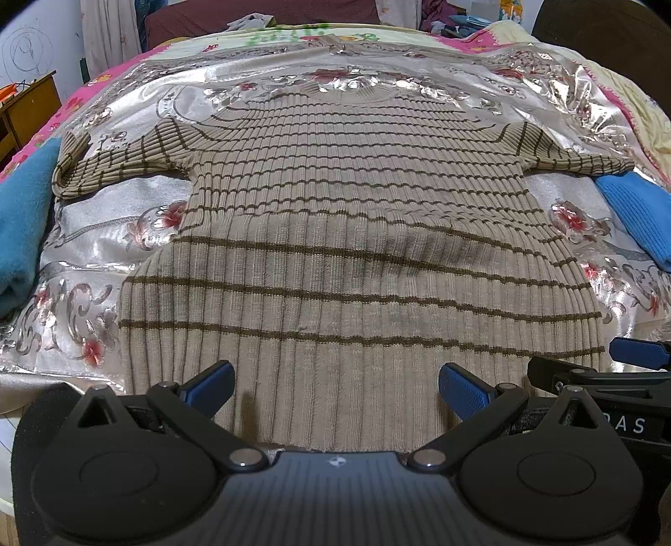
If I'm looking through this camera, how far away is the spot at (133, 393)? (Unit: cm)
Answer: 15.1
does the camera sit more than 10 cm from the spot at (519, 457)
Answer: no
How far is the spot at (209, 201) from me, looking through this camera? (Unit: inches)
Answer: 10.0
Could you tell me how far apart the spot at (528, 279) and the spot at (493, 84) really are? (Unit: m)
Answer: 0.639
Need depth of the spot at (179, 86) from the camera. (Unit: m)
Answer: 0.436
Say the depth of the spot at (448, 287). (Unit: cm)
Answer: 19.7
